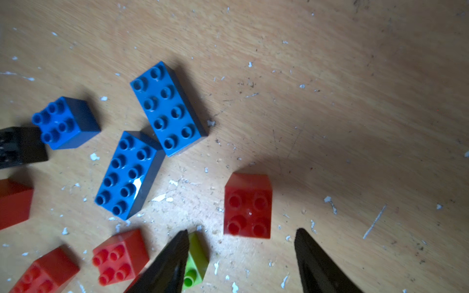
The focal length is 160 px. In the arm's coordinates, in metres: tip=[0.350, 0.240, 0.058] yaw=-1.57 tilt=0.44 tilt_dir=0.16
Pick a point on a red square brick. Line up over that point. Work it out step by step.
Red square brick: pixel (247, 205)
Going straight down, the gripper lands at: (239, 231)
Error right in the image ≈ 0.006 m
Error up in the image ≈ 0.014 m
Image right, in the arm's axes = (cos(yaw), sin(yaw)) = (cos(-1.57), sin(-1.57)) = (0.001, -1.000)
Image up, in the arm's axes = (-sin(yaw), cos(yaw)) = (1.000, 0.001)
Move = error right * image right + error up * image up = 0.006 * (0.001, -1.000) + 0.014 * (1.000, 0.001) = (0.014, -0.006) m
Goal = tip + move = (0.350, 0.240) + (0.014, -0.006) = (0.364, 0.234) m
Length of the move = sqrt(0.014^2 + (-0.006)^2) = 0.015 m
Lined up to begin with (within 0.02 m)? 0.015 < 0.02, so yes
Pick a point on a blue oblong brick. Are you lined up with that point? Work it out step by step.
Blue oblong brick: pixel (129, 175)
Going straight down, the gripper lands at: (239, 231)
Error right in the image ≈ -0.088 m
Error up in the image ≈ 0.027 m
Image right, in the arm's axes = (cos(yaw), sin(yaw)) = (cos(-1.57), sin(-1.57)) = (0.001, -1.000)
Image up, in the arm's axes = (-sin(yaw), cos(yaw)) = (1.000, 0.001)
Move = error right * image right + error up * image up = -0.088 * (0.001, -1.000) + 0.027 * (1.000, 0.001) = (0.027, 0.088) m
Goal = tip + move = (0.350, 0.240) + (0.027, 0.088) = (0.377, 0.328) m
Length of the move = sqrt(0.027^2 + 0.088^2) = 0.092 m
Lined up (within 0.02 m)? 0.092 >= 0.02, so no
